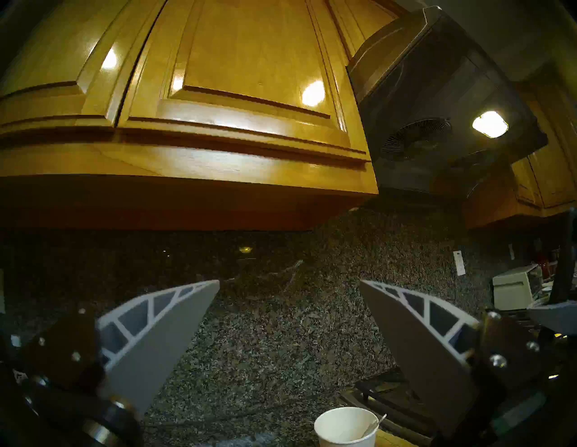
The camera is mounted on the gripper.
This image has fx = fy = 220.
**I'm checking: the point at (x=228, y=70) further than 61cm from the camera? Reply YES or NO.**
NO

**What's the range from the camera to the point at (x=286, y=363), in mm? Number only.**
527

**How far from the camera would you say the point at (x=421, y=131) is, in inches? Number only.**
22

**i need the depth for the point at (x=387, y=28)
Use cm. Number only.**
36

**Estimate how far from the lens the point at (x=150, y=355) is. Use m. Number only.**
0.07

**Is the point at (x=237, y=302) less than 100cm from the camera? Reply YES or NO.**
YES

